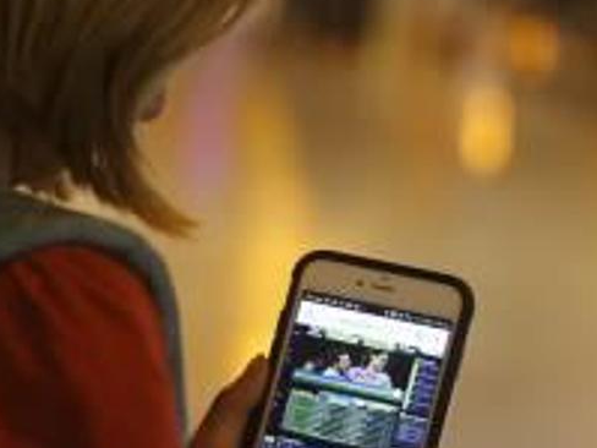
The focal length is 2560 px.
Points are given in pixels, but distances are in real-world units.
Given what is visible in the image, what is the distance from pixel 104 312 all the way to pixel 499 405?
113 inches

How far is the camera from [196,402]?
303cm

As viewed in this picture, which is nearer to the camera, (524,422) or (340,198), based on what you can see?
(524,422)

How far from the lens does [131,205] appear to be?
1.20 m

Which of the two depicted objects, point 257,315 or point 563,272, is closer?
point 257,315

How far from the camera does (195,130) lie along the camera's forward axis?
8.36 m

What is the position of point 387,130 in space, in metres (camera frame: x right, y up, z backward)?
(0.30, 0.32, -8.63)

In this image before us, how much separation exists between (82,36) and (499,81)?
35.2ft

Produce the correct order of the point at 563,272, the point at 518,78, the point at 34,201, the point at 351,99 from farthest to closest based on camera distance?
the point at 518,78
the point at 351,99
the point at 563,272
the point at 34,201

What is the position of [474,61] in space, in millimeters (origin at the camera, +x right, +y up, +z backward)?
(896, 828, -13046)

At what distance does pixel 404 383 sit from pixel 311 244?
4.03m

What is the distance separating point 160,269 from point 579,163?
23.2 ft

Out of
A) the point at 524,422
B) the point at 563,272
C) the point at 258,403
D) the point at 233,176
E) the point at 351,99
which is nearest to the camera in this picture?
the point at 258,403

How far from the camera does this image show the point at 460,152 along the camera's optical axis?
8094mm

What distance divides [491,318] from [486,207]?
6.01ft

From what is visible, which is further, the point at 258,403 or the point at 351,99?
the point at 351,99

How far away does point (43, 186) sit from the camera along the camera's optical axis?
1210 millimetres

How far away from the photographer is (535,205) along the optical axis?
6.77 metres

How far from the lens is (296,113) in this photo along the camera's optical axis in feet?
29.9

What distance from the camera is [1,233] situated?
3.37 ft

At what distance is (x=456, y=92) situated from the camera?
10.8 meters

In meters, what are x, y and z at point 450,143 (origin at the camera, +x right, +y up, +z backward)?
(0.50, 0.26, -8.34)

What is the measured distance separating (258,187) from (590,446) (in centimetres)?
289
